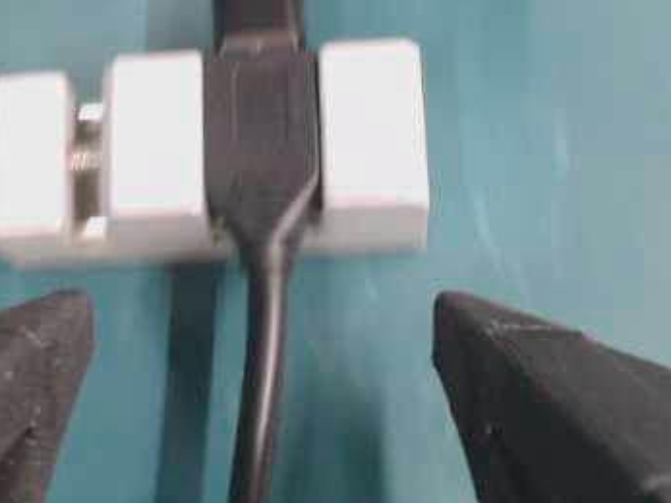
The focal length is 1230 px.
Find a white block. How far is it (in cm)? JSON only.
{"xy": [372, 111], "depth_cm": 16.7}
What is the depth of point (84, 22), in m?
0.207
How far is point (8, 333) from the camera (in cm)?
13.9
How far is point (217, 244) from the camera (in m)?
0.176
